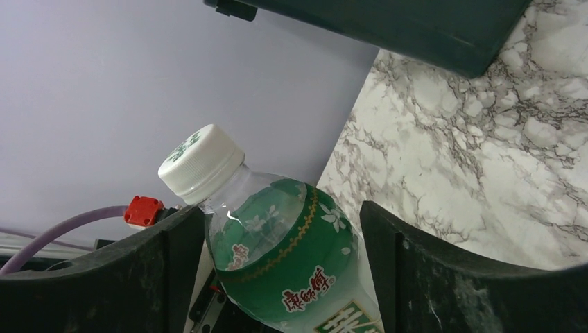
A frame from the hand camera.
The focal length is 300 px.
> Is it at most 2cm in a straight line from the gripper's fingertips to the bottle? Yes or no?
no
> To head to the white cap seen at 201,164, should the bottle move down or up in the image?
up
> Quick one: left or right to back the gripper off from the white cap seen at 201,164?
right
